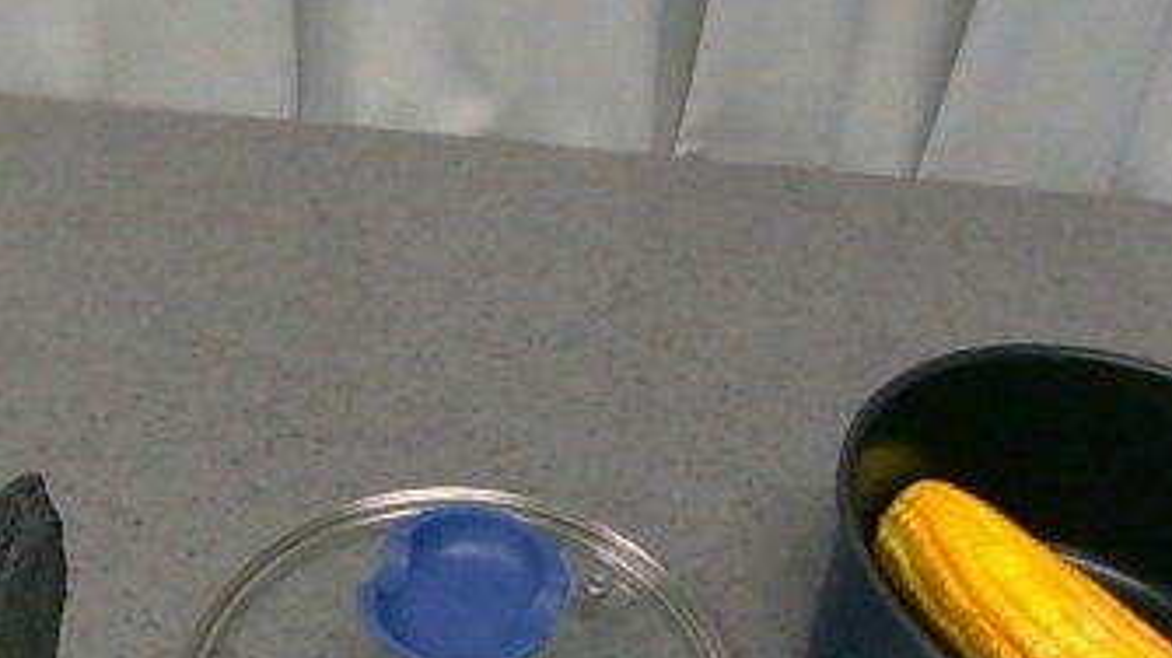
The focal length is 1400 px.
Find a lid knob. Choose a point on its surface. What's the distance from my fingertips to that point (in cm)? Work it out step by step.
Where the fingertips would meet: at (640, 519), depth ≈ 10.2 cm
Lid knob: at (467, 593), depth ≈ 40.6 cm
Ahead = object depth − fingertip depth = 40.6 − 10.2 = 30.4 cm
Right of the fingertips ≈ -1.9 cm
Down from the fingertips ≈ 7.7 cm
Straight-line distance = √(ahead² + right² + down²) = √(30.4² + (-1.9)² + 7.7²) = 31.4 cm
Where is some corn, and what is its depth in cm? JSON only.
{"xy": [1033, 628], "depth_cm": 38.1}
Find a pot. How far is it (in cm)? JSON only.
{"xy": [1124, 456], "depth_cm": 46.0}
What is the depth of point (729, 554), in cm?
48.7
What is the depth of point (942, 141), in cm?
71.1
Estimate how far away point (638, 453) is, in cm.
52.9
